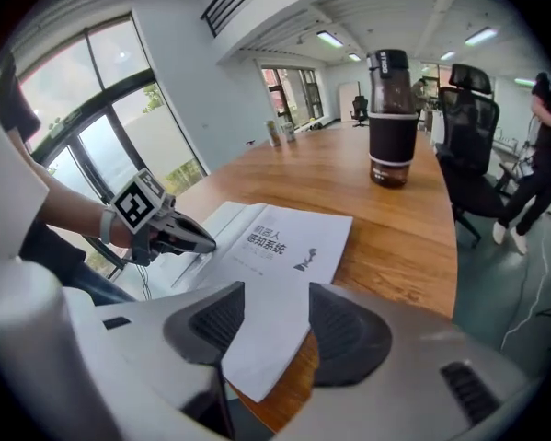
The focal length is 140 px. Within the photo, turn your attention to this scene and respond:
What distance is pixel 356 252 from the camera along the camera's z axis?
0.178 meters

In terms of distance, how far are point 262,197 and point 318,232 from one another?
0.200 m

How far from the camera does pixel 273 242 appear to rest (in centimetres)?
22.7

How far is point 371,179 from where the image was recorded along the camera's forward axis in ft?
0.895

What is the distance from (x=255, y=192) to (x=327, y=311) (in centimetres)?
36.5

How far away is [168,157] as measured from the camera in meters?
2.078

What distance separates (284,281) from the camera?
0.567 ft

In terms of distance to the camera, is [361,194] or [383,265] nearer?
[383,265]

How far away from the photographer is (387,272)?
0.465 ft

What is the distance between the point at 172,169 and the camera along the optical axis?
2204 millimetres

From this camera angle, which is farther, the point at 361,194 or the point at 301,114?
the point at 301,114

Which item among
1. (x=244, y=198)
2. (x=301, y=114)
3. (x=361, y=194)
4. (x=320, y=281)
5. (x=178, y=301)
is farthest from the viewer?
(x=301, y=114)

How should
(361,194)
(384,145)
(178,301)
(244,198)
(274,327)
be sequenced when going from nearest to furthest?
1. (178,301)
2. (274,327)
3. (384,145)
4. (361,194)
5. (244,198)

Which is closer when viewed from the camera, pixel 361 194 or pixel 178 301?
pixel 178 301

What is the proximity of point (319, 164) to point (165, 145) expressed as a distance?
114.21 inches

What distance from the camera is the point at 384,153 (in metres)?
0.195

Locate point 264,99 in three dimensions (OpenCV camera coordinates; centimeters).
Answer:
(-26.5, -288.0, 269.8)

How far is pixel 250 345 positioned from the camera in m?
0.126

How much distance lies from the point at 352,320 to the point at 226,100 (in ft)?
11.029

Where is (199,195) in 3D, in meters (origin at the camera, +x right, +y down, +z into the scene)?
(-0.334, -0.108, 0.560)

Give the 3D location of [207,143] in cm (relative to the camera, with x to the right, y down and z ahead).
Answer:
(-128.4, -145.2, 227.0)

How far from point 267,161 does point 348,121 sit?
19.459ft

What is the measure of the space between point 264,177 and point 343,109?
240.36 inches
